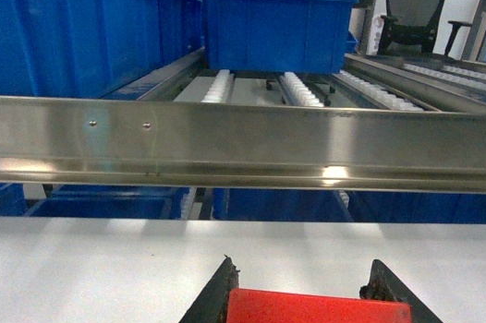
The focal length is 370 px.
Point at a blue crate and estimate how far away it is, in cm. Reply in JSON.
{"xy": [248, 39], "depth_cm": 84.6}
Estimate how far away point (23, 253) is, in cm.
43.9
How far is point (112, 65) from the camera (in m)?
0.511
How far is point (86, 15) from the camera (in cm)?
42.6
